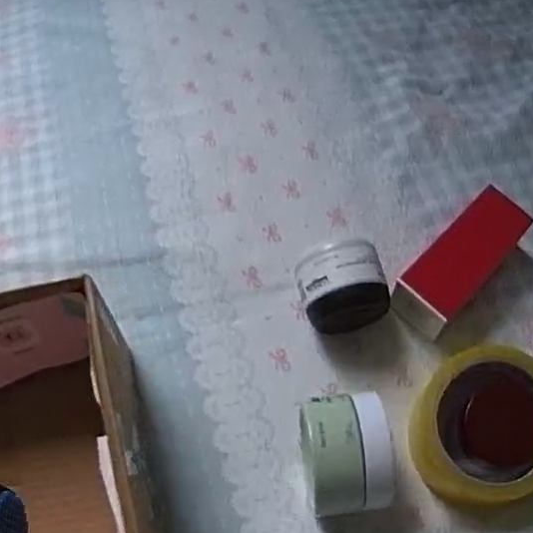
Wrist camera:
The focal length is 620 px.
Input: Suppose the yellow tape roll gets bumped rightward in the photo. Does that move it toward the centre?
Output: no
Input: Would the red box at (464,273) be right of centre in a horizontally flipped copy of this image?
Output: no
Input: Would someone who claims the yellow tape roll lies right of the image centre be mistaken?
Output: no
